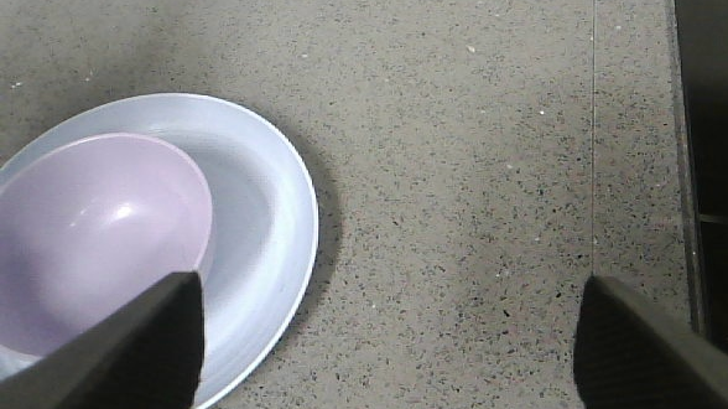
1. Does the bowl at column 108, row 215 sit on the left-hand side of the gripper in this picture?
yes
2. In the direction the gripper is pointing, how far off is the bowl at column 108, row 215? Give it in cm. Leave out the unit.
26.3
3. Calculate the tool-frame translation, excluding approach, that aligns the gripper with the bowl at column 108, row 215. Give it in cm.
18.7 to the left, 10.2 down
